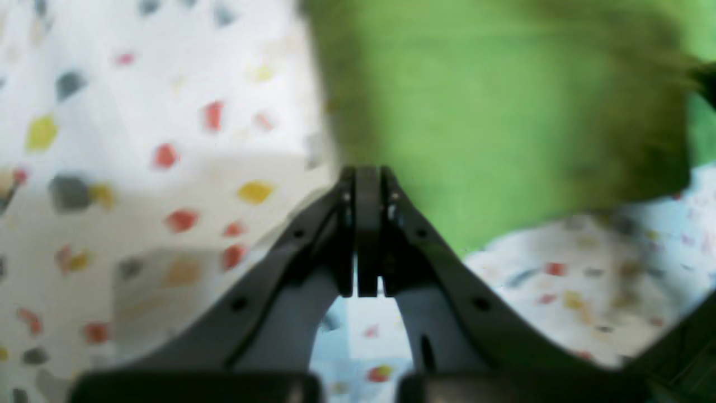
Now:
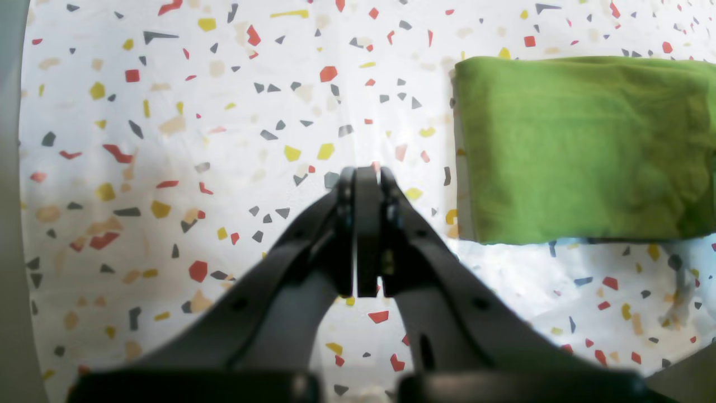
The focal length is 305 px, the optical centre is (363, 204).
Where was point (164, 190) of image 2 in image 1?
out of view
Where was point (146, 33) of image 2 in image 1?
out of view
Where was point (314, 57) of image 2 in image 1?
out of view
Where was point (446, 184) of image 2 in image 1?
[311, 168]
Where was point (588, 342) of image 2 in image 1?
hidden
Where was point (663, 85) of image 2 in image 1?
out of view
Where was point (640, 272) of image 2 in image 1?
[587, 247]
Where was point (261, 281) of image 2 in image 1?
on the gripper
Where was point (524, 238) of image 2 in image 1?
hidden
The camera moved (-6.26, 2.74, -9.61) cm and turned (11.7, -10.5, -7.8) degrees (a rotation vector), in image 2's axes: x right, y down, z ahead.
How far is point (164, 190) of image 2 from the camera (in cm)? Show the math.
Match in image 1: out of view, so can't triangulate
Depth ~ 21.4 cm
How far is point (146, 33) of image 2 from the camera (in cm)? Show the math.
Match in image 1: out of view, so can't triangulate
Depth ~ 22.0 cm
